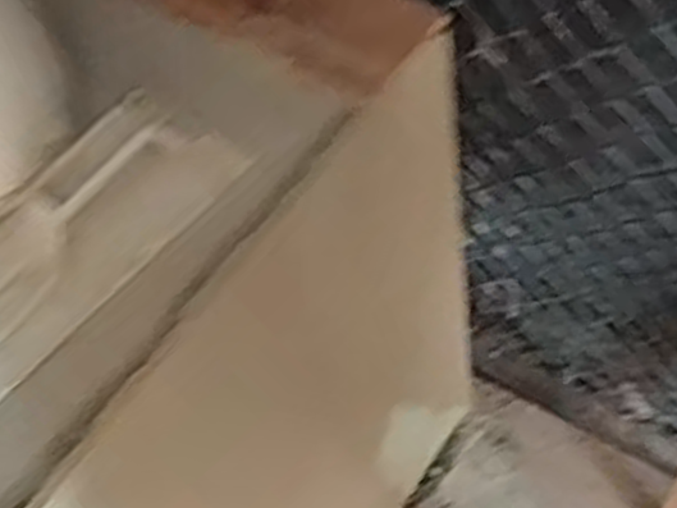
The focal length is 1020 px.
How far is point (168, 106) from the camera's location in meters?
0.755

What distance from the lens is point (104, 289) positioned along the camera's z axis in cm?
68.9

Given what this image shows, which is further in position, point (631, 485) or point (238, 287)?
point (631, 485)

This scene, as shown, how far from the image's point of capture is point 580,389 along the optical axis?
146.1cm

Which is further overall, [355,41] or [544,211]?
[544,211]

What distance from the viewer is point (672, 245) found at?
3.619 ft

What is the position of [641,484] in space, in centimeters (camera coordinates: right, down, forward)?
(43.7, 33.3, 142.8)

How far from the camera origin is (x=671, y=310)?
122.4cm

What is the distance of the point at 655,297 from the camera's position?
121.7cm

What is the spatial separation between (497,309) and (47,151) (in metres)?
0.873

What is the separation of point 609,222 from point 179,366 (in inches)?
20.67

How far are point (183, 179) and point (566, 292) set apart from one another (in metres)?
0.751

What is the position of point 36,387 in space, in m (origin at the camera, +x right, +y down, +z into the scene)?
(-0.190, 0.085, 0.670)

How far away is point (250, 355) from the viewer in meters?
0.922

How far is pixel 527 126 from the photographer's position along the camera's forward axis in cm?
106.1

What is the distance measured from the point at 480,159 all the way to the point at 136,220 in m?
0.559

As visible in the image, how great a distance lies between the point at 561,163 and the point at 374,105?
1.304 feet

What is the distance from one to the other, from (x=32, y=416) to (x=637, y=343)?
0.908 metres

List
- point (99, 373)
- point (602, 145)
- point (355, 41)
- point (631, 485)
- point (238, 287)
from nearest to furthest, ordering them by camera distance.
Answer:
point (99, 373), point (355, 41), point (238, 287), point (602, 145), point (631, 485)

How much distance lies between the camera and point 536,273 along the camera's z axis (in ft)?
4.397

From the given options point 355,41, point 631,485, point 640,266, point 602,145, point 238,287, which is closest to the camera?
point 355,41

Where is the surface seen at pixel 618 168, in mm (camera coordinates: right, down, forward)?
(291, -89, 1037)

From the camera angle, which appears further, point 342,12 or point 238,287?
point 238,287
